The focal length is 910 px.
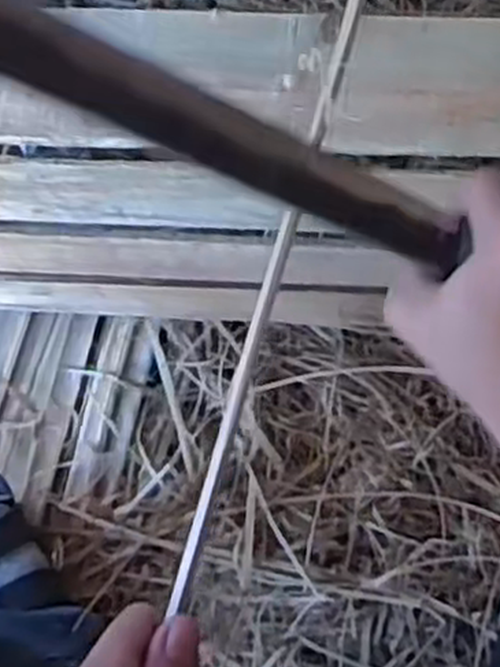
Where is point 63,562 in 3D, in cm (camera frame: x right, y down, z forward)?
(-15.6, 18.6, 82.9)

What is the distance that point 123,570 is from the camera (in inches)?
32.03

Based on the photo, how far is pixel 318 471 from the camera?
817 millimetres

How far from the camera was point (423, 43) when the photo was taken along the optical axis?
1.689 ft

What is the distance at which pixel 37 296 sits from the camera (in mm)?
808

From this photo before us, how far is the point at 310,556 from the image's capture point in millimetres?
779

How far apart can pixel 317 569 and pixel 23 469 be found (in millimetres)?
277

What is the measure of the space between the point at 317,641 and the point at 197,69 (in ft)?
1.513

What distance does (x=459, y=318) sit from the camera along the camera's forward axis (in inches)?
14.87

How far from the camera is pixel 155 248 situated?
66.4 cm

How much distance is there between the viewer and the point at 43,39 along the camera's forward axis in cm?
34.8

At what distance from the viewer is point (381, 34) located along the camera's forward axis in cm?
52.2

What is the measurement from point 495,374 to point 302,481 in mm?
455

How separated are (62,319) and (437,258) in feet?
1.839

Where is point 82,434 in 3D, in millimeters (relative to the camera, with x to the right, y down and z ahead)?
(-149, 86, 860)

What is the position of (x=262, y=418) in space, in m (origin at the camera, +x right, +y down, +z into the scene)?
(0.012, 0.072, 0.847)

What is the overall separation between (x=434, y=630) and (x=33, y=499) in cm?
35.6
